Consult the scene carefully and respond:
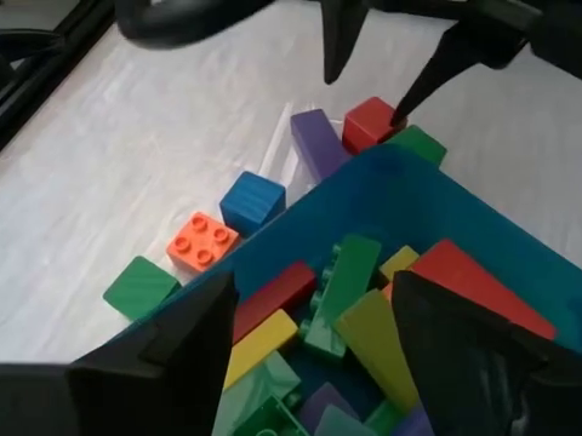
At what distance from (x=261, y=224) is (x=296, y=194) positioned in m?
0.054

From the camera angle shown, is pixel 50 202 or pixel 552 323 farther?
pixel 50 202

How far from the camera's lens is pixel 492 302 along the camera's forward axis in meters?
0.178

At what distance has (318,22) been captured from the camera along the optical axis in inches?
14.91

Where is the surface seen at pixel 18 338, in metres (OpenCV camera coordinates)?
(-0.160, 0.071, 0.218)

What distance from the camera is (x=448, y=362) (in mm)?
78

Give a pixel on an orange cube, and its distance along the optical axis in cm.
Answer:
(199, 237), 22.8 cm

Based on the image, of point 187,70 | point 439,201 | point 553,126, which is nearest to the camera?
point 439,201

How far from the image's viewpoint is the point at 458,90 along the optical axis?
0.324 m

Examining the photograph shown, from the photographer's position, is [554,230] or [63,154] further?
[63,154]

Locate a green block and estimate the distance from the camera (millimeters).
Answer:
(138, 287), 200 millimeters

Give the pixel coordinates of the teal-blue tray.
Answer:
(506, 230)

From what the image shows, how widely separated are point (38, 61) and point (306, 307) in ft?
1.040

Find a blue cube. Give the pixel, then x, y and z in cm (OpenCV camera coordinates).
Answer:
(252, 199), at (-2.3, -1.1, 23.0)

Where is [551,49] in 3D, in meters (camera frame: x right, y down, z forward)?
(0.101, -0.066, 0.159)

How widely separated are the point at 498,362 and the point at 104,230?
9.82 inches

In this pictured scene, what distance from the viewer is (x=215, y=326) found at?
0.082 m

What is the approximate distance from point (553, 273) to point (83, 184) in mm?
288

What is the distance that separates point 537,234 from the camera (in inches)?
9.87

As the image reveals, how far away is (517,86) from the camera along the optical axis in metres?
0.327

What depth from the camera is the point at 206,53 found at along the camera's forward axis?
0.355 meters
